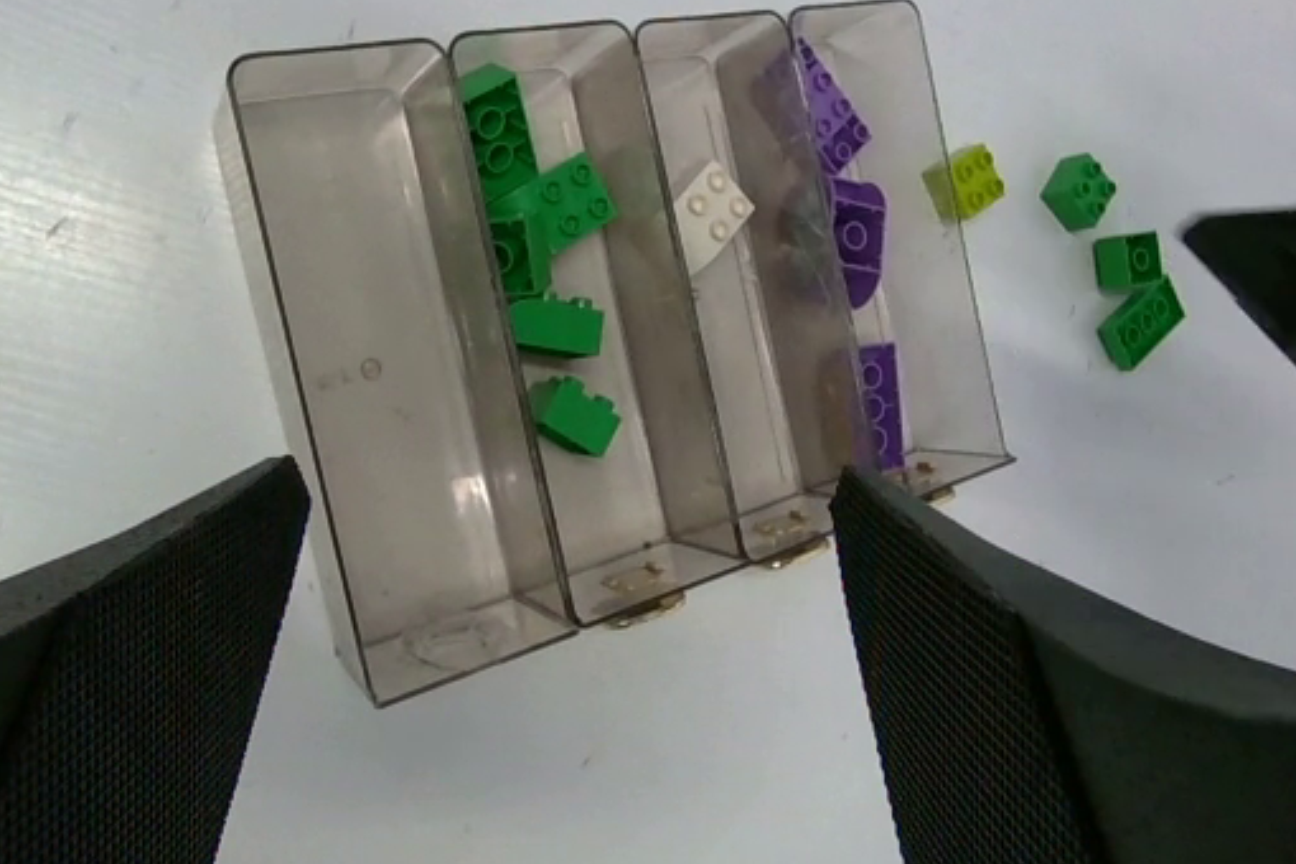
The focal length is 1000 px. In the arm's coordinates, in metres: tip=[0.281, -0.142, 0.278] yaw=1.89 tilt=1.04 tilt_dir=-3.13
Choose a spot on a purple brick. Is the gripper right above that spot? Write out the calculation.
Purple brick: at (857, 202)
Spot straight below the gripper: (281, 455)
Error right in the picture ≈ 0.256 m
Error up in the picture ≈ 0.121 m
Picture right, in the arm's axes = (cos(yaw), sin(yaw)) = (cos(1.89), sin(1.89)) = (-0.314, 0.949)
Picture up, in the arm's axes = (-sin(yaw), cos(yaw)) = (-0.949, -0.314)
Move = error right * picture right + error up * picture up = 0.256 * (-0.314, 0.949) + 0.121 * (-0.949, -0.314) = (-0.195, 0.205) m
Goal = tip + move = (0.281, -0.142) + (-0.195, 0.205) = (0.086, 0.063) m
Distance to move = sqrt((-0.195)^2 + 0.205^2) = 0.283 m
Lined up (within 0.02 m)? 0.283 >= 0.02, so no
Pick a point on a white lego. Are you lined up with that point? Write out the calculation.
White lego: at (712, 209)
Spot straight below the gripper: (281, 455)
Error right in the picture ≈ 0.183 m
Error up in the picture ≈ 0.112 m
Picture right, in the arm's axes = (cos(yaw), sin(yaw)) = (cos(1.89), sin(1.89)) = (-0.314, 0.949)
Picture up, in the arm's axes = (-sin(yaw), cos(yaw)) = (-0.949, -0.314)
Move = error right * picture right + error up * picture up = 0.183 * (-0.314, 0.949) + 0.112 * (-0.949, -0.314) = (-0.164, 0.138) m
Goal = tip + move = (0.281, -0.142) + (-0.164, 0.138) = (0.117, -0.004) m
Distance to move = sqrt((-0.164)^2 + 0.138^2) = 0.214 m
Lined up (within 0.02 m)? 0.214 >= 0.02, so no
